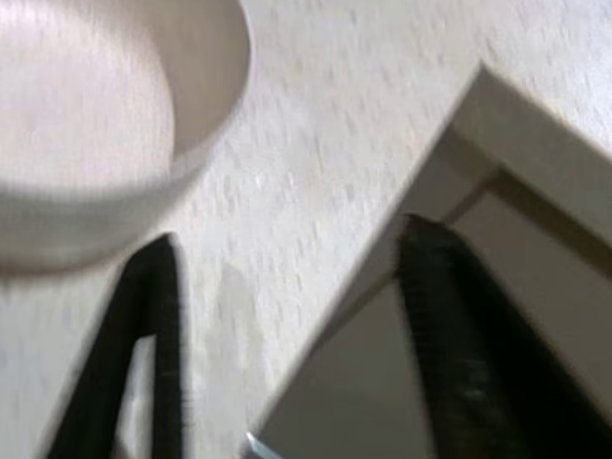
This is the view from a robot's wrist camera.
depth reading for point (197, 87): 272 mm.
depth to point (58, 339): 231 mm.
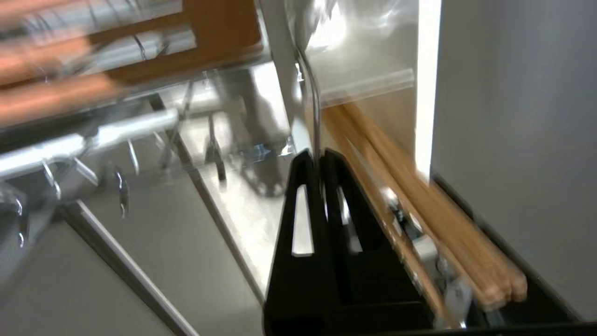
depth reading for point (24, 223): 291 mm.
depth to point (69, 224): 342 mm.
